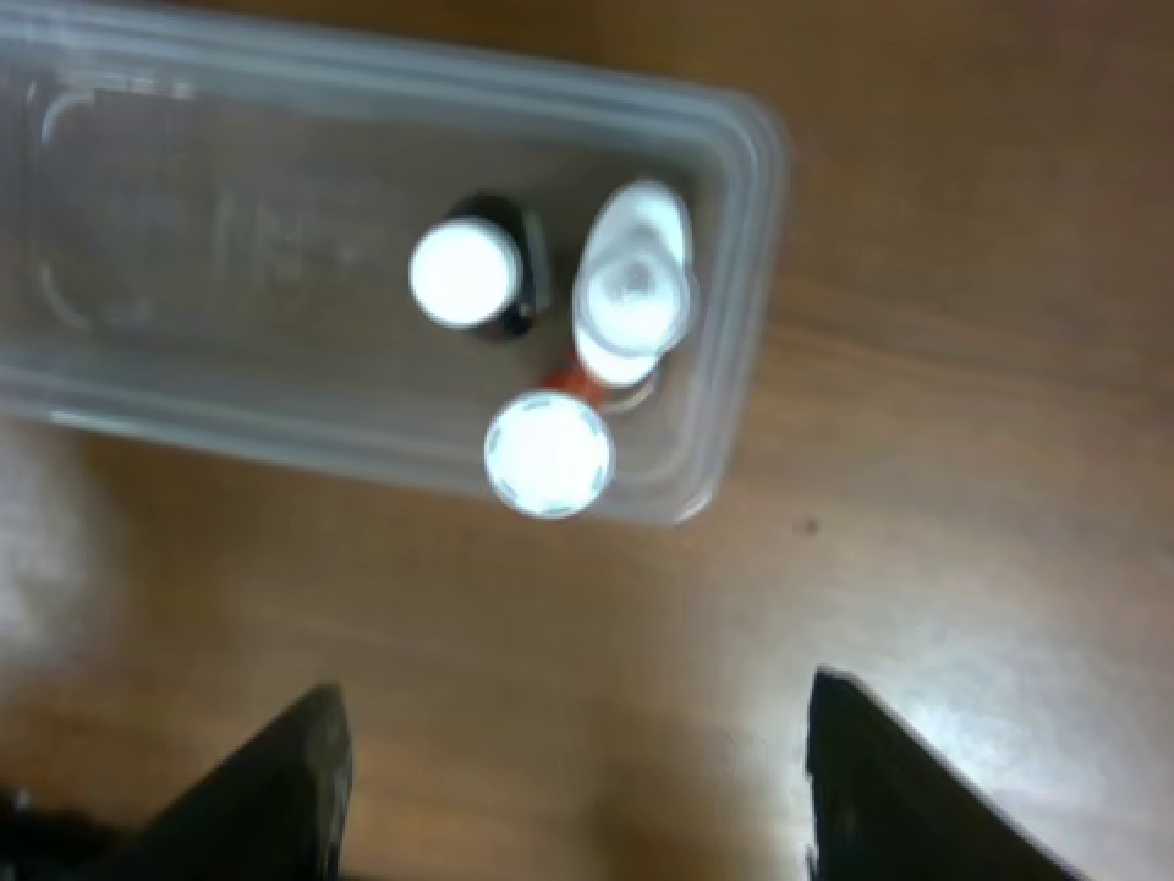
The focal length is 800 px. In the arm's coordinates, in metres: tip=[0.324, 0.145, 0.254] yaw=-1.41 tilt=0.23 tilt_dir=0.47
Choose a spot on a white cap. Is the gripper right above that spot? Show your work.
White cap: at (546, 439)
Going straight down, the gripper lands at: (584, 472)
Offset right in the picture: about -0.011 m
Offset up in the picture: about 0.009 m
Picture right, in the arm's axes = (cos(yaw), sin(yaw)) = (cos(-1.41), sin(-1.41)) = (0.160, -0.987)
Picture up, in the arm's axes = (-sin(yaw), cos(yaw)) = (0.987, 0.160)
Move = offset right * picture right + offset up * picture up = -0.011 * (0.160, -0.987) + 0.009 * (0.987, 0.160) = (0.007, 0.012) m
Target = tip + move = (0.324, 0.145) + (0.007, 0.012) = (0.331, 0.157) m
Distance to move = sqrt(0.007^2 + 0.012^2) = 0.014 m
Lined up (within 0.02 m)? 0.014 < 0.02, so yes
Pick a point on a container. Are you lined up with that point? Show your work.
Container: at (140, 187)
Going straight down, the gripper lands at: (584, 472)
Offset right in the picture: about -0.203 m
Offset up in the picture: about 0.091 m
Picture right, in the arm's axes = (cos(yaw), sin(yaw)) = (cos(-1.41), sin(-1.41)) = (0.160, -0.987)
Picture up, in the arm's axes = (-sin(yaw), cos(yaw)) = (0.987, 0.160)
Move = offset right * picture right + offset up * picture up = -0.203 * (0.160, -0.987) + 0.091 * (0.987, 0.160) = (0.057, 0.215) m
Target = tip + move = (0.324, 0.145) + (0.057, 0.215) = (0.381, 0.360) m
Distance to move = sqrt(0.057^2 + 0.215^2) = 0.222 m
Lined up (within 0.02 m)? 0.222 >= 0.02, so no
